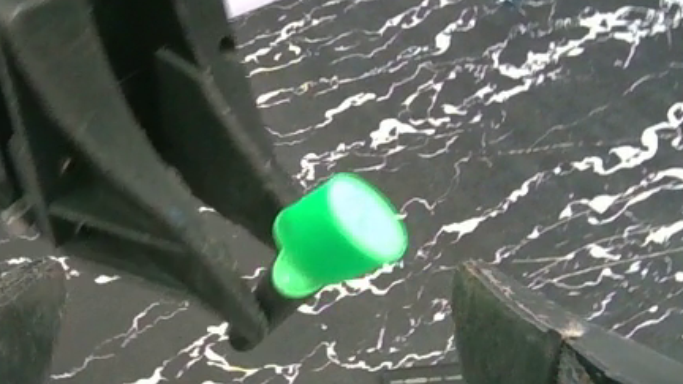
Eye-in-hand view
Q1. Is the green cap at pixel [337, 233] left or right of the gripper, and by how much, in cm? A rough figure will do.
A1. Roughly 2 centimetres to the right.

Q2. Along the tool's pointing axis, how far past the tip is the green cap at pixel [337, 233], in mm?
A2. That'd be 18 millimetres.

